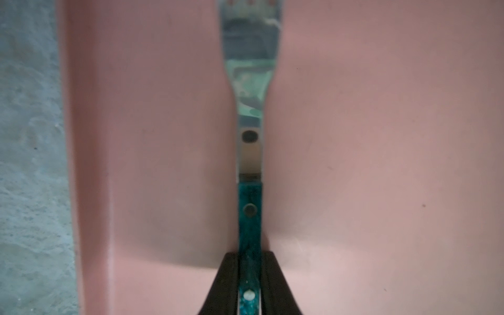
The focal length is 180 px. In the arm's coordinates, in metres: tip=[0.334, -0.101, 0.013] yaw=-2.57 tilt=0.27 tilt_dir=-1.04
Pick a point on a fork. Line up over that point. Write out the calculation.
Fork: pixel (249, 212)
Where the gripper would land: (249, 258)
Gap right in the picture ≈ 0.000 m
Gap up in the picture ≈ 0.027 m
Picture right, in the arm's axes = (cos(yaw), sin(yaw)) = (cos(-2.57), sin(-2.57)) = (-0.841, -0.541)
Picture up, in the arm's axes = (-sin(yaw), cos(yaw)) = (0.541, -0.841)
Move = gap right × picture right + gap up × picture up = 0.000 × (-0.841, -0.541) + 0.027 × (0.541, -0.841) = (0.015, -0.023) m
Goal = tip + move = (0.334, -0.101) + (0.015, -0.023) = (0.349, -0.124) m
Distance to move = √(0.015² + (-0.023)²) = 0.027 m
Lined up before the move (within 0.02 m)? 0.027 ≥ 0.02, so no
